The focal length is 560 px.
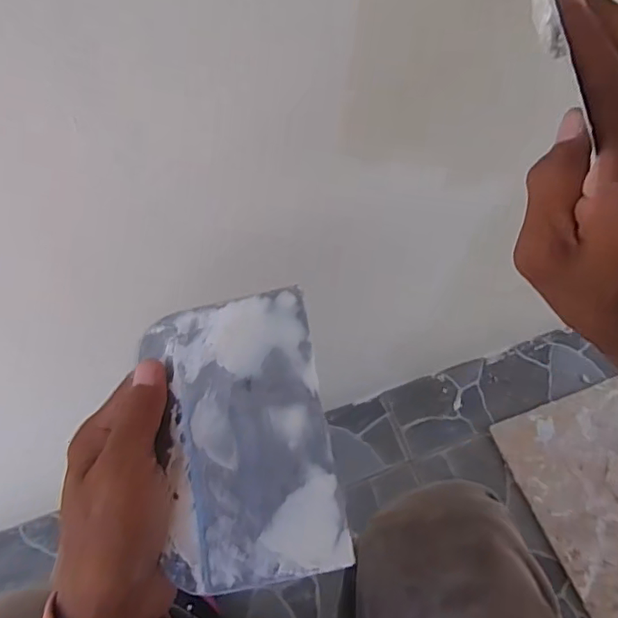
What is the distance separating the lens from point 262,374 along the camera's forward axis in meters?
0.291

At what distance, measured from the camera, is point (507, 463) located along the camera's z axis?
80.1 centimetres

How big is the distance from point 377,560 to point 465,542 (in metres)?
0.060

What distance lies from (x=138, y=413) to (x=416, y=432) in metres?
0.615

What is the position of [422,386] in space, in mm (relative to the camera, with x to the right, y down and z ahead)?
(173, 118, 852)

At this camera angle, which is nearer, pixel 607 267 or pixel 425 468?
pixel 607 267

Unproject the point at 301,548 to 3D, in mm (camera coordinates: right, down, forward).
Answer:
(-4, 114, 263)

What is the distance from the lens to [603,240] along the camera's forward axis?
22.0 centimetres

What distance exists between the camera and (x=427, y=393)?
845mm

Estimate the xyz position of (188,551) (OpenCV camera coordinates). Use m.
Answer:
(-0.059, 0.117, 0.268)

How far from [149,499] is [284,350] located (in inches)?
3.83

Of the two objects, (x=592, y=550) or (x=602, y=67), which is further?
(x=592, y=550)

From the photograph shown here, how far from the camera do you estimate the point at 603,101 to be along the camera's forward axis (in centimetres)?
20.5

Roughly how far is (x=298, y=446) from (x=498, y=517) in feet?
0.512

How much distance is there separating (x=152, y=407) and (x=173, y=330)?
0.048 m

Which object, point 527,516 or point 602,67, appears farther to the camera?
point 527,516

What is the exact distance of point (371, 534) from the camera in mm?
367

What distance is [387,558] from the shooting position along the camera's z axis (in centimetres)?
35.1

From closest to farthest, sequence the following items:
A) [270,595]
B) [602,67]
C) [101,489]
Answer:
[602,67], [101,489], [270,595]

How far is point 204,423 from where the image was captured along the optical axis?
0.944ft

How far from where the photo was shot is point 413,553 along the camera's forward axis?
1.101 feet

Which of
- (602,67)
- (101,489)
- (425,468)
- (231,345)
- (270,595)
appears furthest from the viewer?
(425,468)

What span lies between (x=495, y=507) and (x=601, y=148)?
0.234 meters
